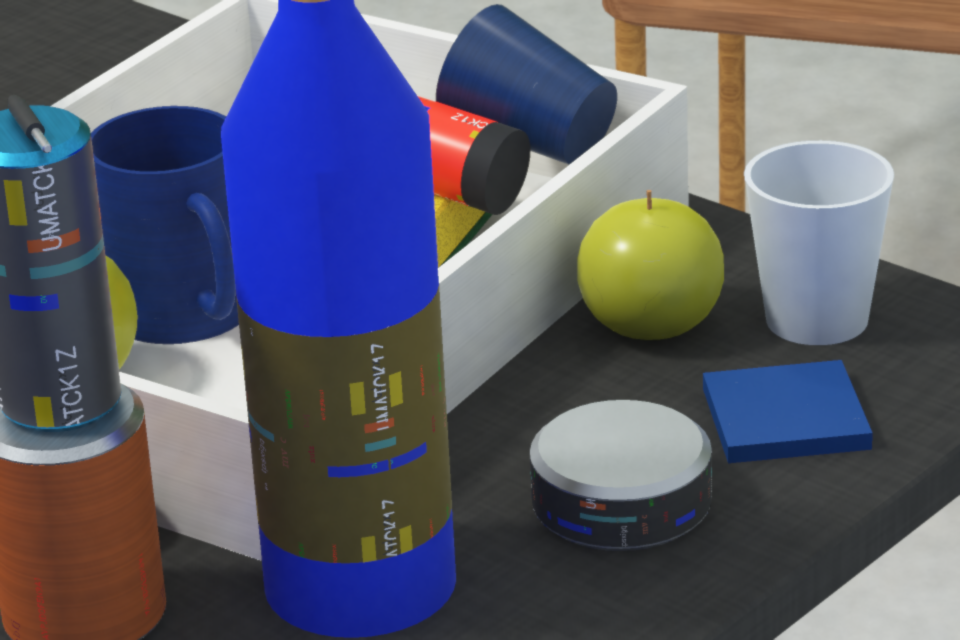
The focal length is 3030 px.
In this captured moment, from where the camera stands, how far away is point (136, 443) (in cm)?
131.4

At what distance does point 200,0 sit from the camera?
384.8cm

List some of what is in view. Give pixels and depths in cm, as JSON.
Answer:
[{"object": "cup", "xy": [818, 236], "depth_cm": 151.7}, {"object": "can", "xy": [621, 475], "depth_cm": 139.5}]

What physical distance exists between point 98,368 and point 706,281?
1.216 ft

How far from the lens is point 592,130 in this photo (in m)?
1.64

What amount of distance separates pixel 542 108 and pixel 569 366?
0.15 meters

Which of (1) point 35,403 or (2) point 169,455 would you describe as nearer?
(1) point 35,403

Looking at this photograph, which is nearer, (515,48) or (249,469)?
(249,469)

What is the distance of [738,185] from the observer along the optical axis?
3170mm

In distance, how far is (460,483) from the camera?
1459 millimetres

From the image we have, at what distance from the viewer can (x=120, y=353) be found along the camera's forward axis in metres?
1.52

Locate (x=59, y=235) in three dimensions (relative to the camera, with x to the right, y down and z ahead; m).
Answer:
(-0.174, -0.035, 1.257)

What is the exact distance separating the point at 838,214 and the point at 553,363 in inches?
6.52

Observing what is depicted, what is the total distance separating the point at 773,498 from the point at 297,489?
0.811 ft

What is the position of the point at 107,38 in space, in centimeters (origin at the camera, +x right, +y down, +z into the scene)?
(-23.7, -17.9, 193.2)

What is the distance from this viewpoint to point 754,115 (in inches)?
137.44

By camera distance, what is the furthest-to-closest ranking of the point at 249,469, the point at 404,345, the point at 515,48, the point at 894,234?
the point at 894,234 → the point at 515,48 → the point at 249,469 → the point at 404,345

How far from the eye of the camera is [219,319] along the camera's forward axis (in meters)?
1.56
